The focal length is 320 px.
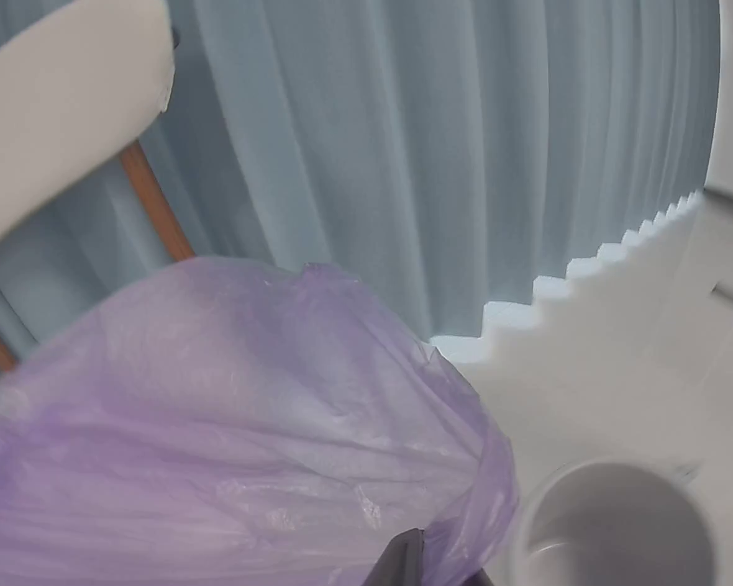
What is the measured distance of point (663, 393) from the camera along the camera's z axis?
53.7cm

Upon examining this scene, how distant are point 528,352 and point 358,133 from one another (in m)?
0.63

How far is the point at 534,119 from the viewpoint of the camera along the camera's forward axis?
57.2cm

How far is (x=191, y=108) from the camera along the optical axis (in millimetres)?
331

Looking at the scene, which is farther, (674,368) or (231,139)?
(674,368)

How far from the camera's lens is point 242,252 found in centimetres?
43.3

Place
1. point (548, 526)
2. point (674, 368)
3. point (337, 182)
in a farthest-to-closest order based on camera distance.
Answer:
point (674, 368), point (337, 182), point (548, 526)

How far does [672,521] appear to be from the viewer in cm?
18.2

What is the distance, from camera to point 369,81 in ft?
1.31

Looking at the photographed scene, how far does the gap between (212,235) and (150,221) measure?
3.60 inches

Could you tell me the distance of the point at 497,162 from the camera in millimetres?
626

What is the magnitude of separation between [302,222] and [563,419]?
2.042ft

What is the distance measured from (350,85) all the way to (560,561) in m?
0.71

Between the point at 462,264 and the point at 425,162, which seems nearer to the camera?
the point at 425,162

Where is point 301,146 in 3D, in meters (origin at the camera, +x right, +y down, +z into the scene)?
(-0.094, -0.209, 0.454)

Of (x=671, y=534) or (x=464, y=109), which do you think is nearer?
(x=671, y=534)

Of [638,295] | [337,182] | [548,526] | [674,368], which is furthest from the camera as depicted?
[638,295]

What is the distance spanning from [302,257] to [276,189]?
11.6 cm

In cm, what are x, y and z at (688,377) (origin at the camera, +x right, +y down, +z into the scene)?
(81.1, 17.0, 54.9)

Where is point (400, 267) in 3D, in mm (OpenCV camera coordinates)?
(59, -45, 561)

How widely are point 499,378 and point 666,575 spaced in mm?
534

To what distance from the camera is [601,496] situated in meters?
0.25

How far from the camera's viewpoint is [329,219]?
1.695 ft
